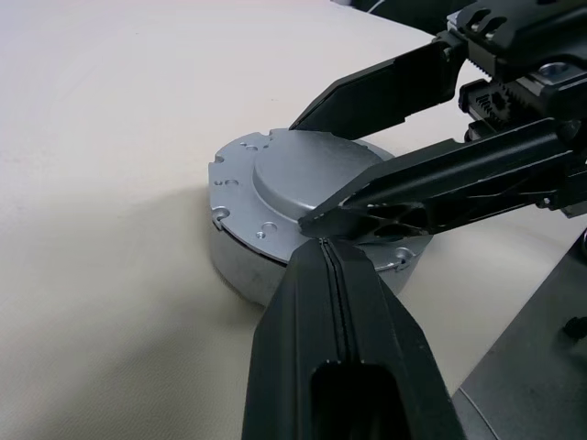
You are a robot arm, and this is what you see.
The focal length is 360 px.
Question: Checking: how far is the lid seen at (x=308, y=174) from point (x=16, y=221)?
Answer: approximately 13.0 cm

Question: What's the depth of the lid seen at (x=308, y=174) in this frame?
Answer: approximately 13.0 cm

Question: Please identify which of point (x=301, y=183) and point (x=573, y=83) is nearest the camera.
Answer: point (x=573, y=83)

